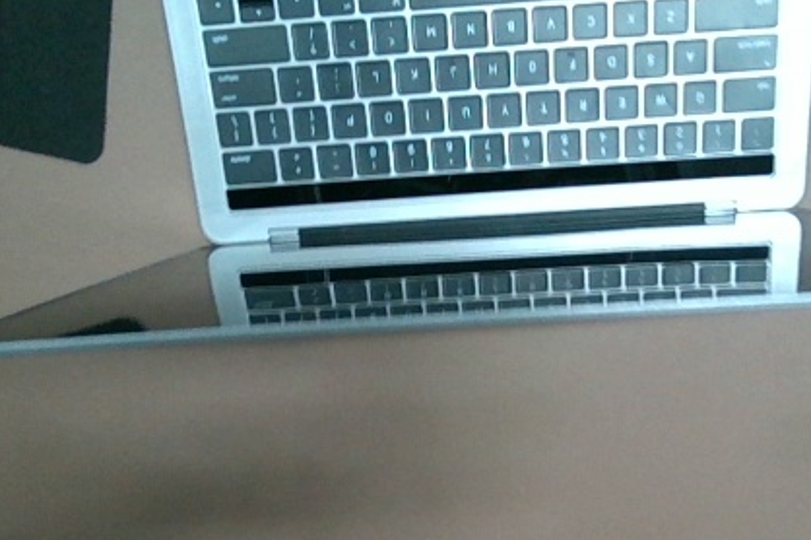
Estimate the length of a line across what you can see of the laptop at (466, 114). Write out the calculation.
Real size ~ 30.2 cm
Edges: (183, 114), (808, 114)
Size in pixels = 808 - 183 = 625 px
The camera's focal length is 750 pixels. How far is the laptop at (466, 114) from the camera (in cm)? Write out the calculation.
Distance from the camera = focal length * real size / size in pixels = 750 * 30.2 / 625 = 36.2 cm
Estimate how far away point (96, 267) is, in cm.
39.0
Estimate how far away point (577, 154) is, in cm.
36.6
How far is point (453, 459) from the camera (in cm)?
42.1
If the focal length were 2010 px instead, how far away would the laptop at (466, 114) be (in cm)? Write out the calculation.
Distance from the camera = focal length * real size / size in pixels = 2010 * 30.2 / 625 = 97.1 cm
